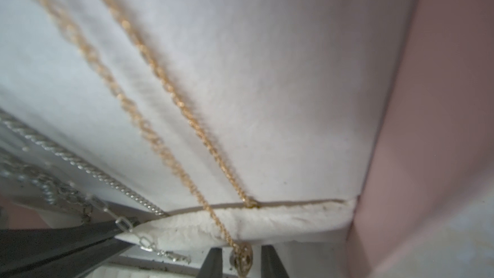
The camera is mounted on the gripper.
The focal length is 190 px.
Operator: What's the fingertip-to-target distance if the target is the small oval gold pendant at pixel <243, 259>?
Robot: 0.4 cm.
